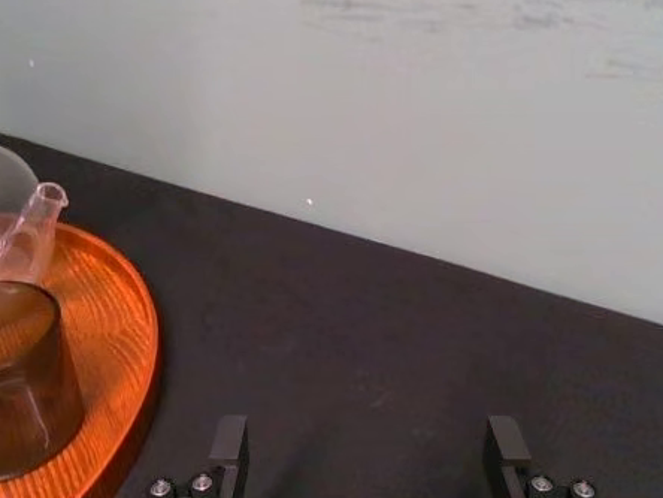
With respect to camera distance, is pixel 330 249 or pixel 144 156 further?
pixel 144 156

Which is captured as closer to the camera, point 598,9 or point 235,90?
point 598,9

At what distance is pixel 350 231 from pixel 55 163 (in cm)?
29.9

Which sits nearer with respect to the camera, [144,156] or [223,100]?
[223,100]

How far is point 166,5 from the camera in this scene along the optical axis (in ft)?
1.46

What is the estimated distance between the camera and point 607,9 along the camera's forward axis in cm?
30.9

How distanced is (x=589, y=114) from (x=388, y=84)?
12.7 centimetres

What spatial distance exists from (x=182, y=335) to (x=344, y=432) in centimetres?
11.8

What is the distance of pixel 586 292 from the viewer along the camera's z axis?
1.272 ft

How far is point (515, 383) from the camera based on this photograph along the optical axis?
1.040 feet

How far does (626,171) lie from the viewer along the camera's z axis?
342 millimetres

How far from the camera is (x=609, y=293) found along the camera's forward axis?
0.38m

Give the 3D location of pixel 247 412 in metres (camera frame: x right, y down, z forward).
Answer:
(-0.042, 0.082, 0.295)

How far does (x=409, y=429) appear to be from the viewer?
287mm

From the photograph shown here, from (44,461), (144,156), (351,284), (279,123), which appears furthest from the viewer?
(144,156)

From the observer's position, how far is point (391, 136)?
40.5 centimetres

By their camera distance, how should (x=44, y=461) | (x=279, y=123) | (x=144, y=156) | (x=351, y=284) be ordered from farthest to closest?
(x=144, y=156) → (x=279, y=123) → (x=351, y=284) → (x=44, y=461)

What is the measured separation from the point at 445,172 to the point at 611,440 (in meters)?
0.20

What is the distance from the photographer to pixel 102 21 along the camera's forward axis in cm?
48.4

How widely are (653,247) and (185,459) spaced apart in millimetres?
293

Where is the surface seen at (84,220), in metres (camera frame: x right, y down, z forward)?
(-0.193, -0.022, 0.464)

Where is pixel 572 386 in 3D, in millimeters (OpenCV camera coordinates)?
(132, 75, 315)

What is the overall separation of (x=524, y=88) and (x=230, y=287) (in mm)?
222
